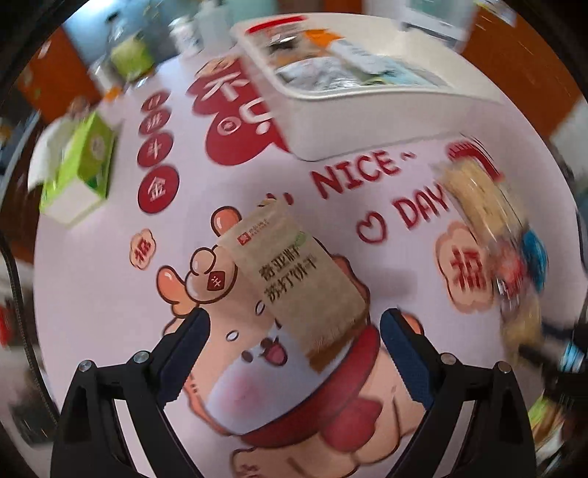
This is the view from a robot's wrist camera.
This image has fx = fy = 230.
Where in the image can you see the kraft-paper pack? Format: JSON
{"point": [297, 279]}
